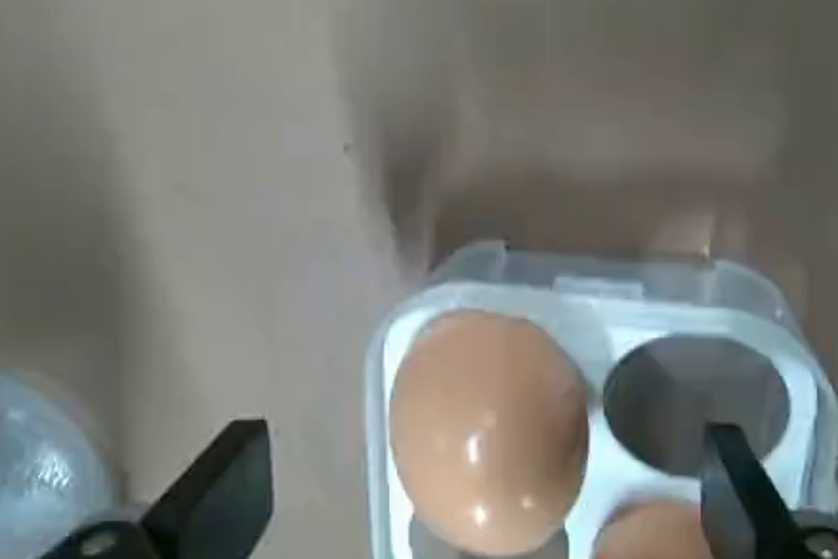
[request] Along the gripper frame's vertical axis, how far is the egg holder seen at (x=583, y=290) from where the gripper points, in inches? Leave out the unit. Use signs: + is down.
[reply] -1.1
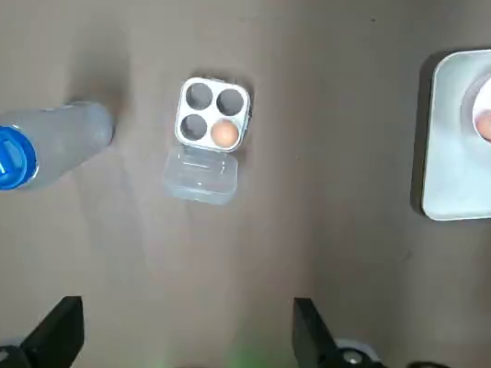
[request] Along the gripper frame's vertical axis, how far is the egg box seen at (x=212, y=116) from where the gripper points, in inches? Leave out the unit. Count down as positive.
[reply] -4.3
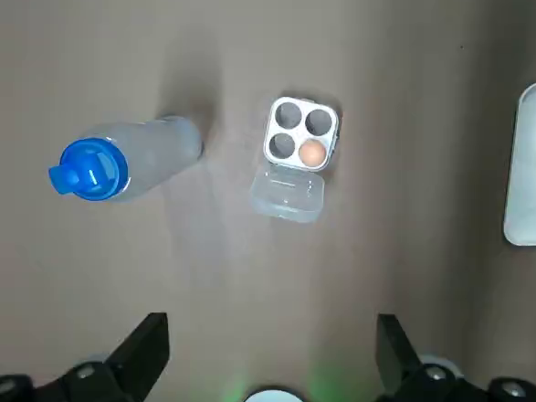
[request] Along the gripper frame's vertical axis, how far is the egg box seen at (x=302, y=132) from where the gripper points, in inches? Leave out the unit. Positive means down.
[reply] -4.3
